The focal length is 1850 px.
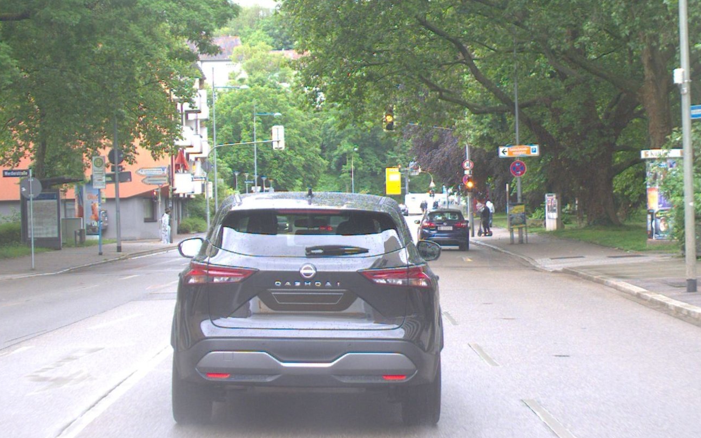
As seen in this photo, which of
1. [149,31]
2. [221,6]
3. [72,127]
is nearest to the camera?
[221,6]

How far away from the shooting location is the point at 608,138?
68149 millimetres

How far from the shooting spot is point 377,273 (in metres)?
11.4

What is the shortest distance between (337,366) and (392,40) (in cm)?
6739

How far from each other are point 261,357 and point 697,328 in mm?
12463

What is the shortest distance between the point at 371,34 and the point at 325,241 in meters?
56.3

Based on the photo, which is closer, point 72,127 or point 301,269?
point 301,269

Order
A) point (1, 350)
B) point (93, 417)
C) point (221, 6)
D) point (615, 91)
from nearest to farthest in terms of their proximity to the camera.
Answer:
point (93, 417) < point (1, 350) < point (221, 6) < point (615, 91)

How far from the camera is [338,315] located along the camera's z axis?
11.6 m

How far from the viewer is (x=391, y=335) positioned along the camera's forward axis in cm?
1148

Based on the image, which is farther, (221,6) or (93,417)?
(221,6)

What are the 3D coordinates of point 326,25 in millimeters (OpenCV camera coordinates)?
(-847, -6794, 65574)

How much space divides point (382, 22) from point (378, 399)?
5673 cm

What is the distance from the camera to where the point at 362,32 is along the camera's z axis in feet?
219

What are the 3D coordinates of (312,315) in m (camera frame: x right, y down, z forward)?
(-0.23, 0.60, 11.54)

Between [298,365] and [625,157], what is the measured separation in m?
68.4

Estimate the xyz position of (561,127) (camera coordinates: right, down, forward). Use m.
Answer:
(8.88, -3.84, 77.85)

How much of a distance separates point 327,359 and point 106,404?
2919 millimetres

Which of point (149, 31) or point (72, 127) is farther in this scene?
point (72, 127)

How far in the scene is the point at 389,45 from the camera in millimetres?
78180

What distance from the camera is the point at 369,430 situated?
12239mm

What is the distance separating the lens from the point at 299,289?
11.4 m

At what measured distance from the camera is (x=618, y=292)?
30.6 m
